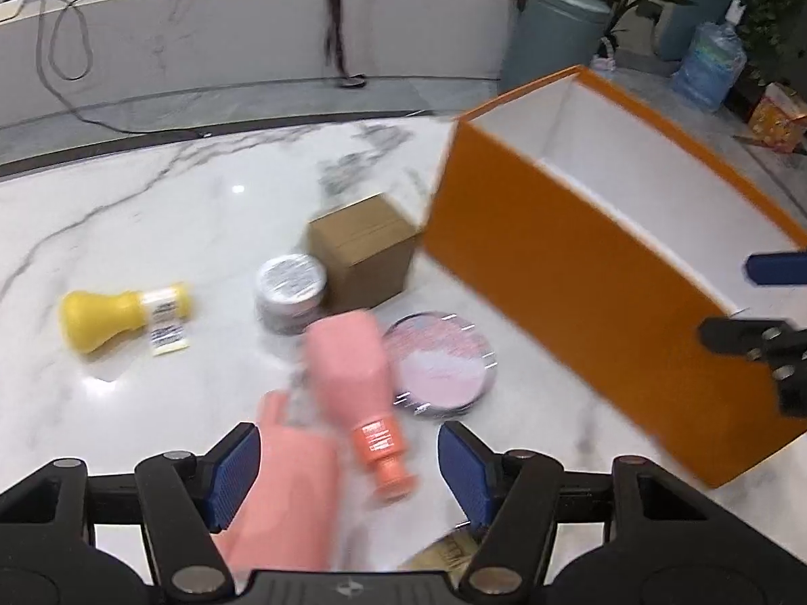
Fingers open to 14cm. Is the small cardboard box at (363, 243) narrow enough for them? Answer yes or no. yes
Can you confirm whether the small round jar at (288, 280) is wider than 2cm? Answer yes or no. yes
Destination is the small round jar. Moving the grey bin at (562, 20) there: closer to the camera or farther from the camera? closer
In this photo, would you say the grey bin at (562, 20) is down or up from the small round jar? up
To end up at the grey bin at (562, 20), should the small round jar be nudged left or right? right
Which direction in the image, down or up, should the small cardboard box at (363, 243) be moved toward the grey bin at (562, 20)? up
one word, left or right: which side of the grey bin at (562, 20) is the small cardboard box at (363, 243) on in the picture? left
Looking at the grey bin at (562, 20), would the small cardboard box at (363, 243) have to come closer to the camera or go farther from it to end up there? farther
